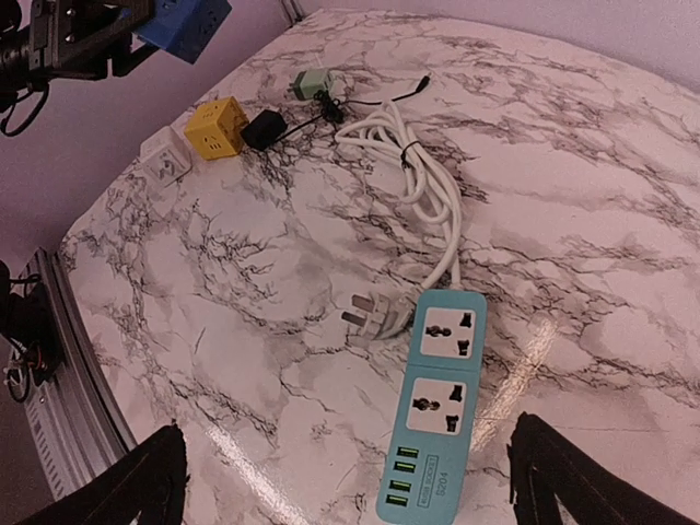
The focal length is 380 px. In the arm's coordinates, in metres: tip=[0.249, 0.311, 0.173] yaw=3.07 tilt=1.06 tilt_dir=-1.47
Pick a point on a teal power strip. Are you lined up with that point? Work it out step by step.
Teal power strip: at (431, 440)
Going straight down, the gripper lands at: (411, 464)
Offset right in the picture ≈ 0.013 m
Offset up in the picture ≈ 0.014 m
Picture right, in the arm's axes = (cos(yaw), sin(yaw)) = (cos(3.07), sin(3.07)) = (-0.997, 0.072)
Picture up, in the arm's axes = (-sin(yaw), cos(yaw)) = (-0.072, -0.997)
Move = offset right × picture right + offset up × picture up = 0.013 × (-0.997, 0.072) + 0.014 × (-0.072, -0.997) = (-0.014, -0.013) m
New position = tip + move = (0.249, 0.311) + (-0.014, -0.013) = (0.235, 0.298) m
Length of the move = √((-0.014)² + (-0.013)²) = 0.019 m
Lined up (within 0.02 m)? 0.019 < 0.02, so yes
